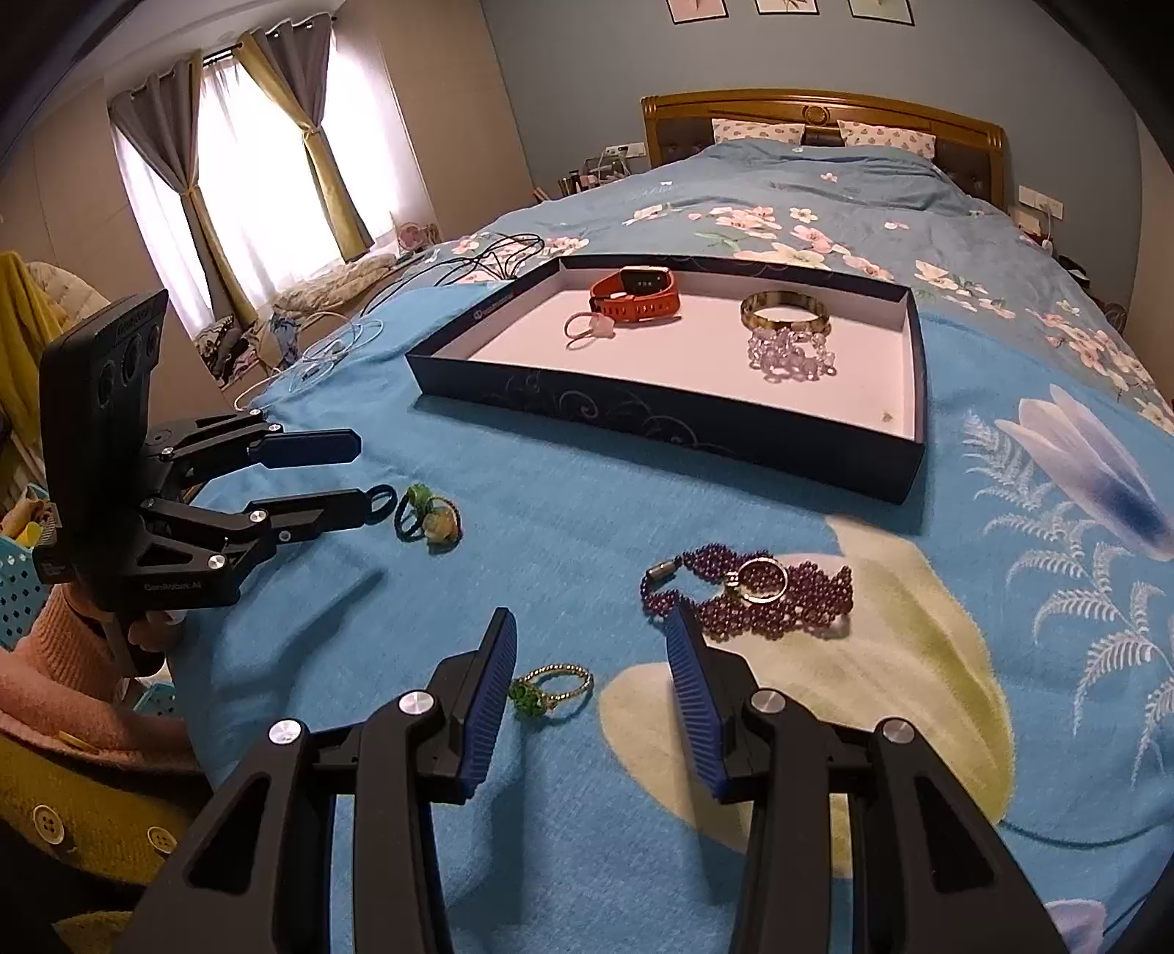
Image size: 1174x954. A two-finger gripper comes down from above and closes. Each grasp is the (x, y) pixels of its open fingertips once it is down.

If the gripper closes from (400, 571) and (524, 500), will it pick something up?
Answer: No

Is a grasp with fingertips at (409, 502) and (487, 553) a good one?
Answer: No

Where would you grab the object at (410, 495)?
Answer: [[403, 527], [464, 491]]

